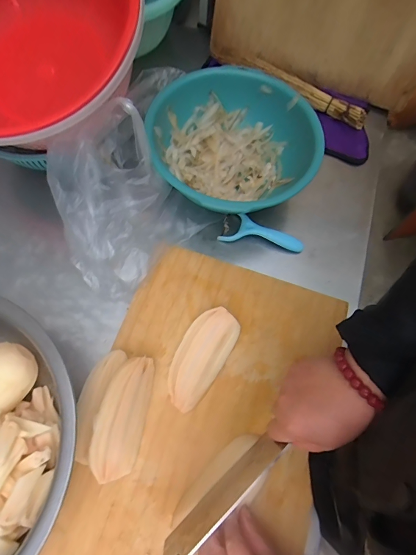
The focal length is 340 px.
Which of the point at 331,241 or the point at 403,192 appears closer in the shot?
the point at 331,241

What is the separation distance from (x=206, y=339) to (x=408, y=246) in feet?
4.383

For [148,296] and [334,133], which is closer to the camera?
[148,296]

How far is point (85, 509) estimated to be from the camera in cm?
41.7

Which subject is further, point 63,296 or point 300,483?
point 63,296

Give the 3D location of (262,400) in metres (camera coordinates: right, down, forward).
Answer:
(0.077, 0.173, 0.474)

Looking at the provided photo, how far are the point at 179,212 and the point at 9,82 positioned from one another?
1.183ft

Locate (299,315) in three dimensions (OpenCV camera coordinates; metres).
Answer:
(0.140, 0.059, 0.517)

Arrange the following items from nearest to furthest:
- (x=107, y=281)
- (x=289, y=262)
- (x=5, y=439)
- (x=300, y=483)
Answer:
1. (x=5, y=439)
2. (x=300, y=483)
3. (x=107, y=281)
4. (x=289, y=262)

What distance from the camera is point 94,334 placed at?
514 millimetres

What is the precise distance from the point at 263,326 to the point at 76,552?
368 millimetres

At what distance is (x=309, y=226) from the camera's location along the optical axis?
2.005ft

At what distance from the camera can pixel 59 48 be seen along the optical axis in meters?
0.556

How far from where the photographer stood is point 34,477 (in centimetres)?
39.5

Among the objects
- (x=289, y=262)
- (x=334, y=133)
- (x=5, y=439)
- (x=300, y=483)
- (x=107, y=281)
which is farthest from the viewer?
(x=334, y=133)

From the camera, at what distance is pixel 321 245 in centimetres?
59.4

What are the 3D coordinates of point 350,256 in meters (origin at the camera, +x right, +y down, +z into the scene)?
(0.246, -0.036, 0.582)

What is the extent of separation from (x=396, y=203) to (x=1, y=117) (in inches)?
61.33

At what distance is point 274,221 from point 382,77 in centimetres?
42.6

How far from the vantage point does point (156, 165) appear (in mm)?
494

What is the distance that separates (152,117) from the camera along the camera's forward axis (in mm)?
535

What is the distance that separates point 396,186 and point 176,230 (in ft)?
4.559

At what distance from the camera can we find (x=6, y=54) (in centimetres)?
57.0
